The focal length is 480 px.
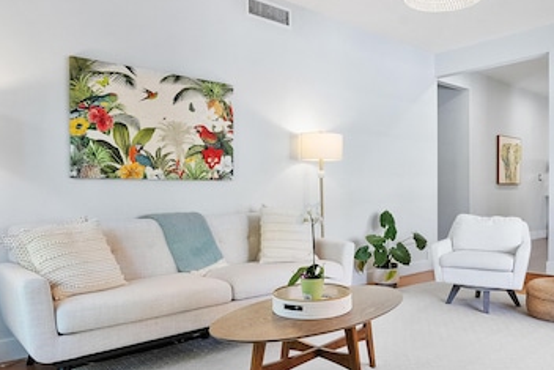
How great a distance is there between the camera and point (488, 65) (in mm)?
5306

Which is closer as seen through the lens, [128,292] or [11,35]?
[128,292]

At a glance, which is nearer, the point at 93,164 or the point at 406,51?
the point at 93,164

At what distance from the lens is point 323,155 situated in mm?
4347

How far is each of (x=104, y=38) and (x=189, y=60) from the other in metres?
0.64

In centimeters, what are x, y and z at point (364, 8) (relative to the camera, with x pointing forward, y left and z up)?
(461, -86, 170)

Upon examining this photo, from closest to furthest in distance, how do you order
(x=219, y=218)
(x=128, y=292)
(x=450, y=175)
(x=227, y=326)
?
(x=227, y=326), (x=128, y=292), (x=219, y=218), (x=450, y=175)

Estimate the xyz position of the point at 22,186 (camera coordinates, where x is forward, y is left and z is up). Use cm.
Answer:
(334, 158, -1)

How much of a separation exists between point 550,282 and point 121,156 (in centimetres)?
340

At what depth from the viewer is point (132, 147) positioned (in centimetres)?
372

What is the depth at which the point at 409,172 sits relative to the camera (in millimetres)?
5636

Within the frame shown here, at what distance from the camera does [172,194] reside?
12.9 ft

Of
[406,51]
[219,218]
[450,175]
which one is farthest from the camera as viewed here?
[450,175]

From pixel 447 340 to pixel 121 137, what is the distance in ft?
8.89

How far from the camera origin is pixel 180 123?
392 centimetres

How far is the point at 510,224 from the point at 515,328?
1.01 metres

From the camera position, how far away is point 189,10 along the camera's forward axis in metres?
4.03

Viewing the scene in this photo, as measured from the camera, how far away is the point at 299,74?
4688 millimetres

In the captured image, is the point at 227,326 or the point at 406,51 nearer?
the point at 227,326

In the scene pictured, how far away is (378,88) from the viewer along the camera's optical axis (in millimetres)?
5327

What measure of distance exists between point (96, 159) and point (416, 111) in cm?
372

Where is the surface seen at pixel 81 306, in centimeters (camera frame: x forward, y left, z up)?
(262, 98, -62)

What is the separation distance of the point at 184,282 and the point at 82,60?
168 centimetres
